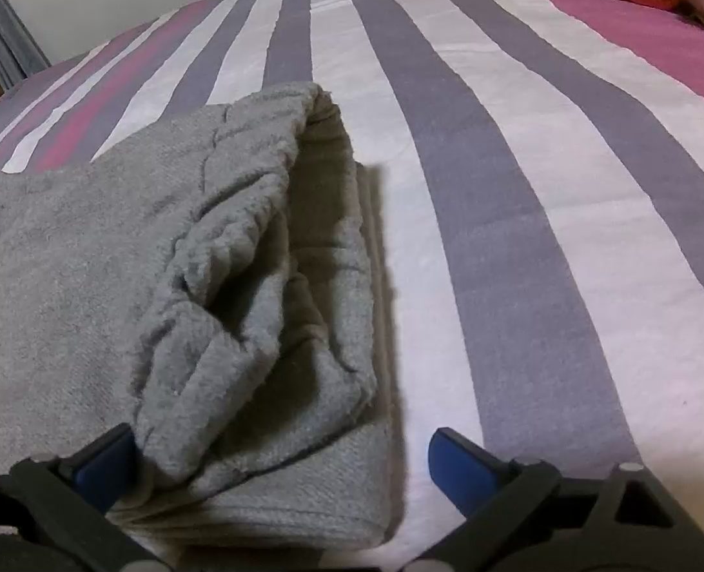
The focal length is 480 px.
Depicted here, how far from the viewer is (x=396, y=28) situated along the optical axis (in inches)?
16.67

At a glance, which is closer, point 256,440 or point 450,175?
point 256,440

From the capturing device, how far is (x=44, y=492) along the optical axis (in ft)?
0.21

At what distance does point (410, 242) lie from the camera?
0.20 m

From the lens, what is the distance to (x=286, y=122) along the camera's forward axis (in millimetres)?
169

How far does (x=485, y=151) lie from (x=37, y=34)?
2263mm

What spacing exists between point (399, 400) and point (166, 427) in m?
0.07

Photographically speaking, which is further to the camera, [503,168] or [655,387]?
[503,168]

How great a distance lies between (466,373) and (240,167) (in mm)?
102

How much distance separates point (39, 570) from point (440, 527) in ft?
0.32

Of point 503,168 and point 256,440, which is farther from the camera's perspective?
point 503,168

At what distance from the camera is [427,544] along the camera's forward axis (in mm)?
111

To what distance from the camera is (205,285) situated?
122 millimetres

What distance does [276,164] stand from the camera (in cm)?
15.3

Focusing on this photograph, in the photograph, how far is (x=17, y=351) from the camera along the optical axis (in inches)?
6.23

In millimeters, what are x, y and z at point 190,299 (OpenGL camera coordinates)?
(-42, -3, -121)

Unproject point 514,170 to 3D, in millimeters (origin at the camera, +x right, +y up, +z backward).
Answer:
(81, 57, -222)

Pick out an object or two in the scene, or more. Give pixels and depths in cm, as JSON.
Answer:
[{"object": "pants", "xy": [95, 271], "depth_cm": 16.5}]
